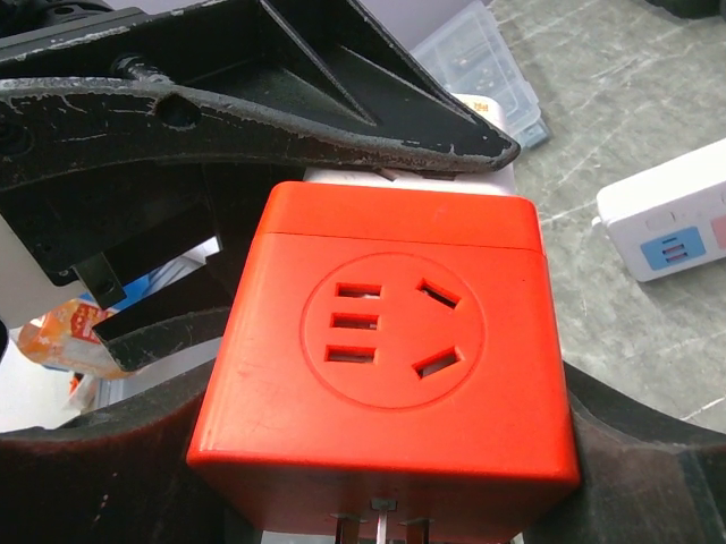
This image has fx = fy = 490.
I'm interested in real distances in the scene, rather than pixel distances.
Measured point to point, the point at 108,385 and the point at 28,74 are 831 mm apart.
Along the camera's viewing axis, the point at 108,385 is 834 mm out.
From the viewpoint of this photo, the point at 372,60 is 139 mm away.
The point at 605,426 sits 67 mm from the camera.
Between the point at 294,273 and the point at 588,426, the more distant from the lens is the point at 294,273.
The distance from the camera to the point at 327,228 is 96 mm.
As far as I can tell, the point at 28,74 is 109 mm from the camera.
